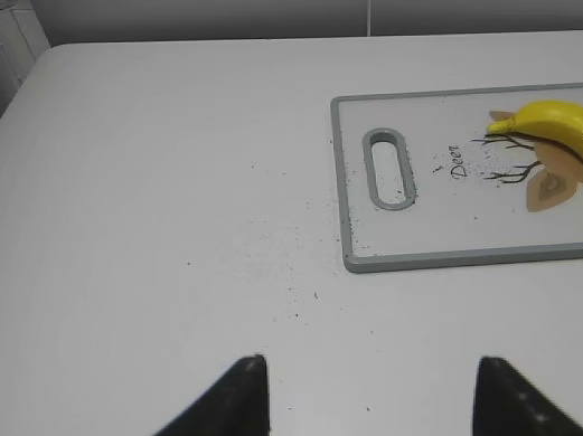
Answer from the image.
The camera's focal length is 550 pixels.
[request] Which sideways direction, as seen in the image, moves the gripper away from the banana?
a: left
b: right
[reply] a
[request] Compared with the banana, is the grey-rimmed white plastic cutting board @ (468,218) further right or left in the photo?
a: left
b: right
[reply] a
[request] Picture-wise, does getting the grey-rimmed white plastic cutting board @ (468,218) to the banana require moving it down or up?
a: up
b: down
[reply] a
